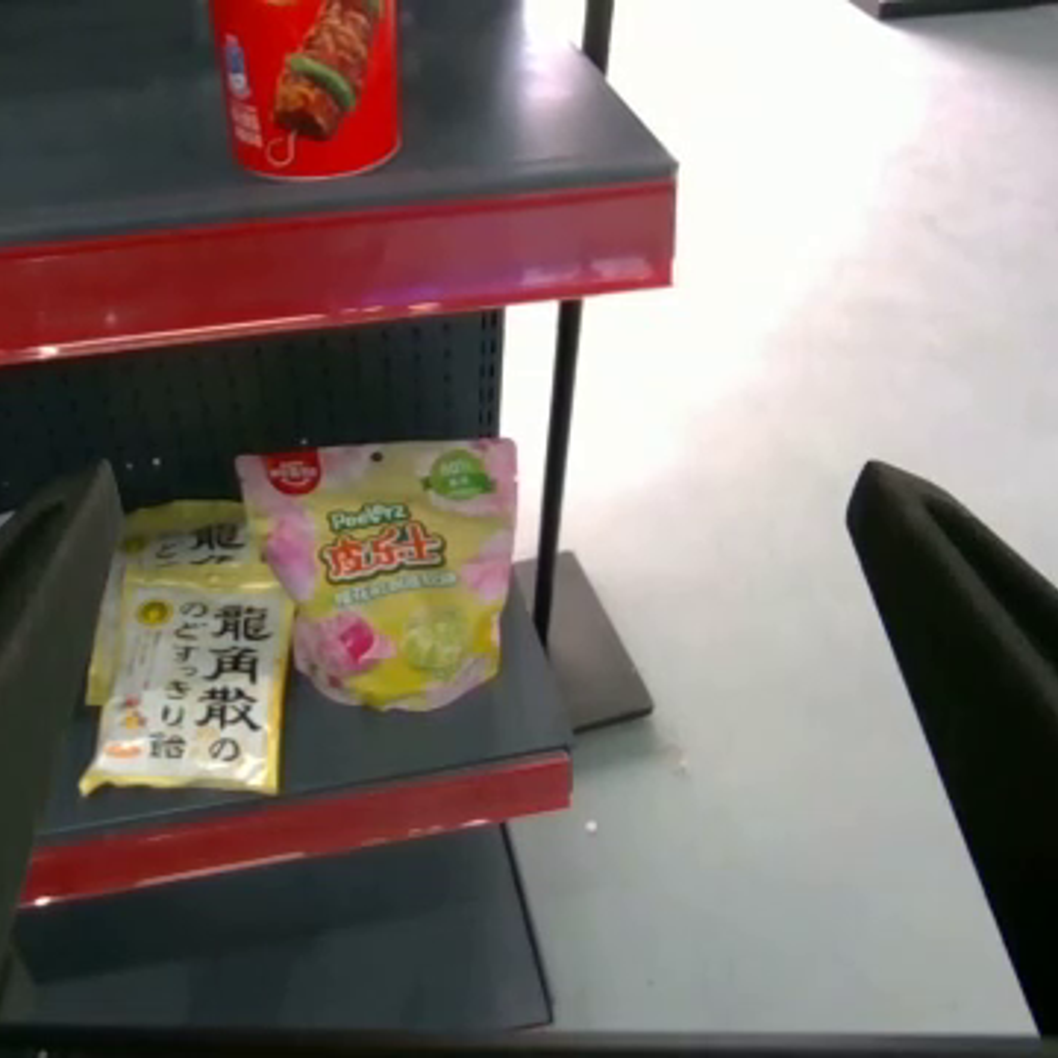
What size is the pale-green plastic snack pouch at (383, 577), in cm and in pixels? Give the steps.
Actual size ≈ 15.4 cm
Edge pixels: (282, 581), (511, 572)
Size in pixels = √((511 − 282)² + (581 − 572)²) = 229 px
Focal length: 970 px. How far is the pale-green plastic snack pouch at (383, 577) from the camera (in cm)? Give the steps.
Distance = focal length × actual size ÷ size in pixels = 970 × 15.4 ÷ 229 = 65.2 cm
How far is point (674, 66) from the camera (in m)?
2.99
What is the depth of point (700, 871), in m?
1.21
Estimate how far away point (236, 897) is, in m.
1.06
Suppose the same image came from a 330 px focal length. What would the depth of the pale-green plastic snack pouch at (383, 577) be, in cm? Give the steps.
Distance = focal length × actual size ÷ size in pixels = 330 × 15.4 ÷ 229 = 22.2 cm
